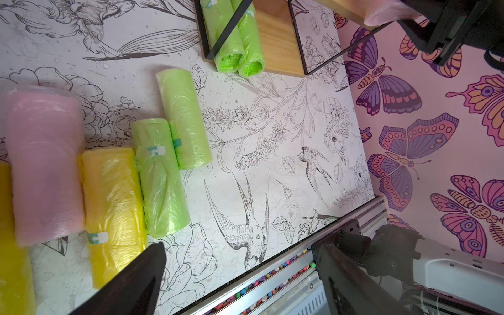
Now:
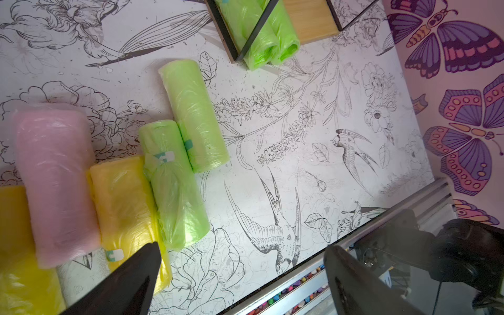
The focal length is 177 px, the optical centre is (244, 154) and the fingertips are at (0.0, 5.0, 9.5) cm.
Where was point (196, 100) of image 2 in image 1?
[188, 105]
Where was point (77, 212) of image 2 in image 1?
[65, 193]
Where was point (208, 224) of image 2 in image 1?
[188, 217]
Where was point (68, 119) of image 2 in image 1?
[66, 104]
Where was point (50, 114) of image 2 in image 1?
[50, 97]
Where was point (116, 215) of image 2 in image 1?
[104, 199]
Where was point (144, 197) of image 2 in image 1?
[132, 186]
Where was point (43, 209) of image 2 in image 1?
[31, 186]
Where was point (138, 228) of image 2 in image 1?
[124, 213]
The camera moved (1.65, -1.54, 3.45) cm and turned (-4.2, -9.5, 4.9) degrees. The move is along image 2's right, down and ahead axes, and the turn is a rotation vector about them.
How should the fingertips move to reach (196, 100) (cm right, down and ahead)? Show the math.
Same point in image 1: (188, 105)
Lens distortion: small
Corrected for the turn = (188, 105) rotated by (4.2, 9.5, -4.9) degrees = (214, 97)
Parallax in x = 214 - 196 = 18 px
Pixels from centre = 214 - 244 = -30 px
Depth = (focal length * move right - pixels from centre * move ahead) / parallax = (177 * 1.65 - (-30) * 3.45) / 18 = (292.05 - (-103.5)) / 18 = 395.55 / 18 = 22.0 cm
Right of the camera: about -5.9 cm
Down from the camera: about -6.3 cm
From the fingertips = (right, down, depth) - fingertips = (-5.9, -6.3, 22.0) - (0.0, 5.0, 9.5) = (-5.9, -11.3, 12.5) cm
Between the fingers? no
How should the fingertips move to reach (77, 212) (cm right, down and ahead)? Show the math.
Same point in image 1: (65, 193)
Lens distortion: small
Corrected for the turn = (65, 193) rotated by (4.2, 9.5, -4.9) degrees = (121, 187)
Parallax in x = 121 - 77 = 44 px
Pixels from centre = 121 - 244 = -123 px
Depth = (focal length * move right - pixels from centre * move ahead) / parallax = (177 * 1.65 - (-123) * 3.45) / 44 = (292.05 - (-424.35)) / 44 = 716.4 / 44 = 16.3 cm
Right of the camera: about -15.4 cm
Down from the camera: about 5.0 cm
From the fingertips = (right, down, depth) - fingertips = (-15.4, 5.0, 16.3) - (0.0, 5.0, 9.5) = (-15.4, 0.0, 6.8) cm
Between the fingers? no
